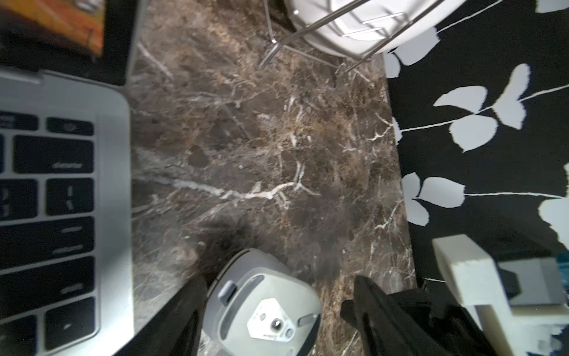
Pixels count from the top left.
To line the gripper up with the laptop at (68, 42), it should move 93 mm left and 96 mm up.
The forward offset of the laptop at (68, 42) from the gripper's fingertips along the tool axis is 40 mm.
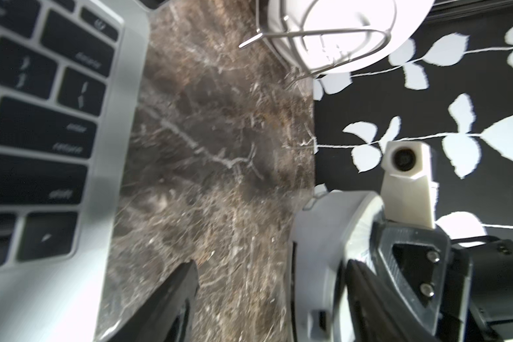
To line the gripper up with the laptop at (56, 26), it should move 87 mm left and 88 mm up.
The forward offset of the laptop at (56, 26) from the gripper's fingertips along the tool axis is 38 mm.
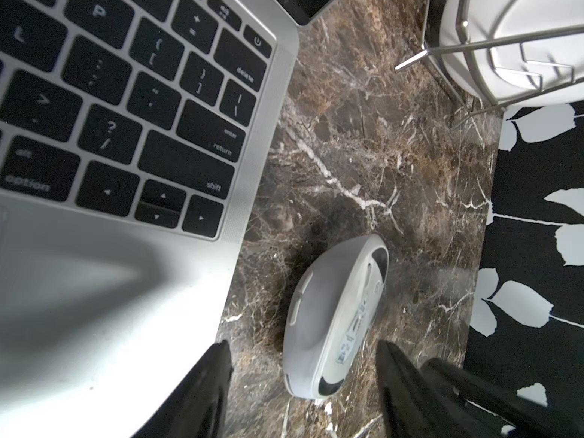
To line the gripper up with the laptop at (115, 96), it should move 70 mm left and 81 mm up.
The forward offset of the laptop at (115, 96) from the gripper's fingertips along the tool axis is 40 mm.
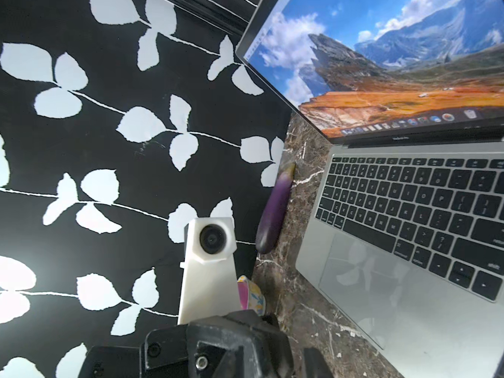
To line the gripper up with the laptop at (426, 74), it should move 122 mm right and 90 mm up.
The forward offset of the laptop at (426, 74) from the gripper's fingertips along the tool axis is 162 mm.
